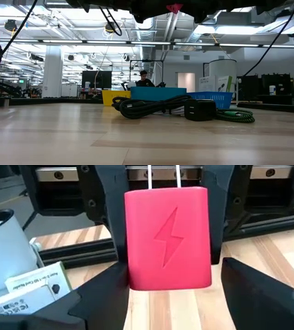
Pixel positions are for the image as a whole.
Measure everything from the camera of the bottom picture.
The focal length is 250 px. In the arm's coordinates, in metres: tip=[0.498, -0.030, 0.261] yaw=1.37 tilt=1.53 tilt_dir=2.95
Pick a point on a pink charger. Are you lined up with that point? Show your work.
Pink charger: pixel (167, 238)
Where the gripper would land if lowered vertically: (178, 269)
Offset right in the image ≈ -0.002 m
Offset up in the image ≈ -0.007 m, after correcting for the viewing angle (in raw pixels, the point is above the landing spot)
Image right, in the arm's axes = (cos(yaw), sin(yaw)) = (cos(1.37), sin(1.37)) = (0.199, 0.980)
Image up, in the arm's axes = (-sin(yaw), cos(yaw)) = (-0.980, 0.199)
Move = offset right × image right + offset up × image up = -0.002 × (0.199, 0.980) + (-0.007) × (-0.980, 0.199) = (0.006, -0.003) m
New position = tip + move = (0.498, -0.030) + (0.006, -0.003) = (0.504, -0.033) m
Length of the move = √(0.006² + (-0.003)²) = 0.007 m
Lined up (within 0.02 m)? 0.007 < 0.02, so yes
